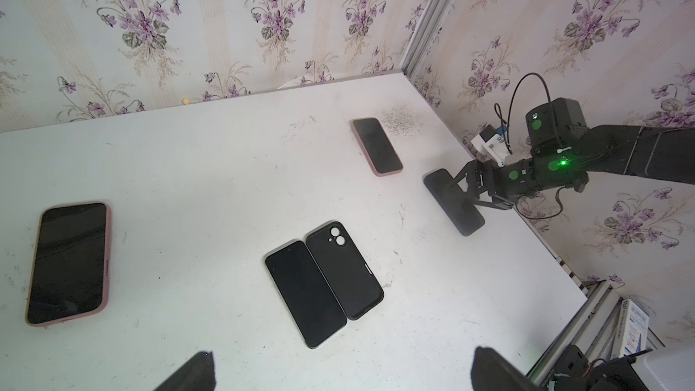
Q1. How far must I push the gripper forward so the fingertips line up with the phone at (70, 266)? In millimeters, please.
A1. 214 mm

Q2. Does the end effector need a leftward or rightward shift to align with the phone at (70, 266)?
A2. left

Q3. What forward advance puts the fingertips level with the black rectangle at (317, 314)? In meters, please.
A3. 0.231 m

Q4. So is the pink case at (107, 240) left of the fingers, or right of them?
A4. left

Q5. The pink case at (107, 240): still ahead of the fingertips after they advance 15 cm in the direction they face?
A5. yep

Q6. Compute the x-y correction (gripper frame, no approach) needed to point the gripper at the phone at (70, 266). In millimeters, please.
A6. 354 mm to the left, 123 mm down

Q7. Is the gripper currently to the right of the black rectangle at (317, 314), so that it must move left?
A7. yep

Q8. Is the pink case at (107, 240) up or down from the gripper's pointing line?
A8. down

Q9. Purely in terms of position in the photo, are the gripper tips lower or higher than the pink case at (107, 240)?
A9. lower

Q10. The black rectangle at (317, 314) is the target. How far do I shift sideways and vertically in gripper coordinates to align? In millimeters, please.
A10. 43 mm to the left, 220 mm down

